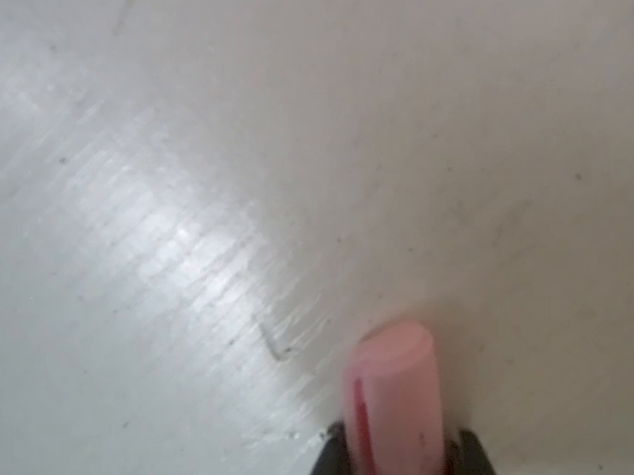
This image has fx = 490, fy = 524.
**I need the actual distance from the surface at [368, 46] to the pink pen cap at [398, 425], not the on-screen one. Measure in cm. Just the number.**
5.8

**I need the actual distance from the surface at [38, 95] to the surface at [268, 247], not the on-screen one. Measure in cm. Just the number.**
4.0

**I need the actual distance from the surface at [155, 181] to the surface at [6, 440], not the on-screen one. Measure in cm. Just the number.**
5.9

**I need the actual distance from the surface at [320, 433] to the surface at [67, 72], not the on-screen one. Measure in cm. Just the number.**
7.3

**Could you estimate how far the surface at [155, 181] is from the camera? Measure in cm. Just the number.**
8.2

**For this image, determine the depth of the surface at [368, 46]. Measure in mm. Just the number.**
69

